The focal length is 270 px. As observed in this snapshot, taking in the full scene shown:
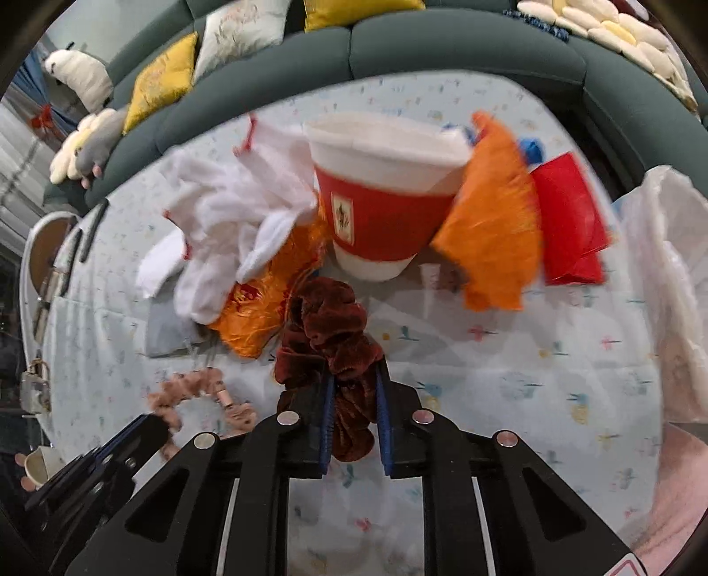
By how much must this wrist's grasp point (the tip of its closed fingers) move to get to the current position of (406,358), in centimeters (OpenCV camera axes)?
(2.8, -0.2, 2.5)

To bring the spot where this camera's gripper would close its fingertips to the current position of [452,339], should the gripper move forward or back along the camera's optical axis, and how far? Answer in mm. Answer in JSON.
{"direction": "forward", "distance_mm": 22}

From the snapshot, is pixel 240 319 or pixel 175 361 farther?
pixel 175 361

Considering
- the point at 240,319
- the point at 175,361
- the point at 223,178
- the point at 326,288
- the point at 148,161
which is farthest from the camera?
the point at 148,161

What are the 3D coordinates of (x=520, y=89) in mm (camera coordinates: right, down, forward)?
(206, -262, 222)

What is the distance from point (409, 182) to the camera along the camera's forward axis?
0.352 feet

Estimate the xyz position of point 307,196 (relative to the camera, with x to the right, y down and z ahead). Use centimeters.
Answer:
(-2.9, -6.1, 15.7)

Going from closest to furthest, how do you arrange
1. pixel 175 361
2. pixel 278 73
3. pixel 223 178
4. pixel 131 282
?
pixel 223 178 → pixel 175 361 → pixel 131 282 → pixel 278 73

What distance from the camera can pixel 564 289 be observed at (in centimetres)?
14.1

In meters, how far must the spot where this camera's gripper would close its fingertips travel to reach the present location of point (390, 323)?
0.045

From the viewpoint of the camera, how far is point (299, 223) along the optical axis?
16.1 cm

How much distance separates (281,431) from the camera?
0.232 feet

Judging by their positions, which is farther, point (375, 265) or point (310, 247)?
point (310, 247)

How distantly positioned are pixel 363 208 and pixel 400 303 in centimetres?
6.6

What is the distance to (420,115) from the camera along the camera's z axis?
0.229 metres

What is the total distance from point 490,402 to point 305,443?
111 mm

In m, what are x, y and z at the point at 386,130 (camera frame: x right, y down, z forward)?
(0.016, -0.088, 0.124)

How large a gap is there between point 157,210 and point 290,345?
0.332m

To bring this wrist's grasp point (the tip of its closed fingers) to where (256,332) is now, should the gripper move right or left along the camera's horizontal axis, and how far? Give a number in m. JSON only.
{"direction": "left", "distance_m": 0.064}

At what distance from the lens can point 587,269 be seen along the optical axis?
132 mm

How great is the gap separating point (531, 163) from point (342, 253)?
163 mm

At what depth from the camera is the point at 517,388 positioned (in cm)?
13.1

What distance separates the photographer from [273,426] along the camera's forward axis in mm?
73

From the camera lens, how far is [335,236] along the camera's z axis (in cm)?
15.4

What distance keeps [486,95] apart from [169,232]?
40.2 cm

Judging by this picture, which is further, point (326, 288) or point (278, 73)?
point (278, 73)

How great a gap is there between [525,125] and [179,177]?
0.986 ft
